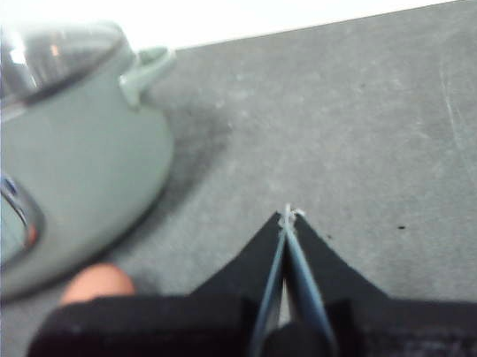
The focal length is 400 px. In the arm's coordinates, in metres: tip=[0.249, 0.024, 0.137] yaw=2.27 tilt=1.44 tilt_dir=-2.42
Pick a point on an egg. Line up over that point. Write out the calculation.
Egg: pixel (98, 284)
Where the gripper would land: below the image
Offset right in the image ~ -0.135 m
Offset up in the image ~ 0.071 m
Image right, in the arm's axes = (cos(yaw), sin(yaw)) = (cos(2.27), sin(2.27)) = (-0.644, 0.765)
Image up, in the arm's axes = (-sin(yaw), cos(yaw)) = (-0.765, -0.644)
Move = offset right * image right + offset up * image up = -0.135 * (-0.644, 0.765) + 0.071 * (-0.765, -0.644) = (0.033, -0.149) m
Goal = tip + move = (0.249, 0.024) + (0.033, -0.149) = (0.282, -0.125) m
Distance to move = sqrt(0.033**2 + (-0.149)**2) = 0.153 m
Lined up to begin with (within 0.02 m)? 0.153 >= 0.02, so no
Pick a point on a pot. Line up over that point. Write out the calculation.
Pot: pixel (80, 155)
Where the gripper would land: below the image
Offset right in the image ~ -0.149 m
Offset up in the image ~ 0.132 m
Image right, in the arm's axes = (cos(yaw), sin(yaw)) = (cos(2.27), sin(2.27)) = (-0.644, 0.765)
Image up, in the arm's axes = (-sin(yaw), cos(yaw)) = (-0.765, -0.644)
Move = offset right * image right + offset up * image up = -0.149 * (-0.644, 0.765) + 0.132 * (-0.765, -0.644) = (-0.005, -0.199) m
Goal = tip + move = (0.249, 0.024) + (-0.005, -0.199) = (0.244, -0.175) m
Distance to move = sqrt((-0.005)**2 + (-0.199)**2) = 0.199 m
Lined up to begin with (within 0.02 m)? 0.199 >= 0.02, so no
